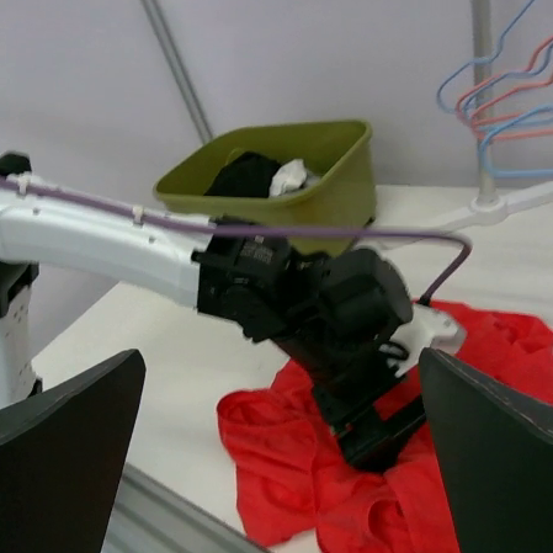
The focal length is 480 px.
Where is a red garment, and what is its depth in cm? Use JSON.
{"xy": [384, 528], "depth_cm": 43.6}
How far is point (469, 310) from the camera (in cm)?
62.7
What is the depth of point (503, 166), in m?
0.856
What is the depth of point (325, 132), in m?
0.897
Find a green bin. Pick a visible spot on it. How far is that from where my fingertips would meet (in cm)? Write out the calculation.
Where the fingertips would meet: at (279, 357), depth ~ 14.9 cm
Green bin: at (333, 149), depth ~ 91.2 cm
Ahead = object depth - fingertip depth = 91.2 - 14.9 = 76.3 cm
Right of the fingertips ~ 9.6 cm
Down from the fingertips ~ -30.4 cm
Distance = sqrt(ahead**2 + right**2 + down**2) = sqrt(76.3**2 + 9.6**2 + (-30.4)**2) = 82.7 cm
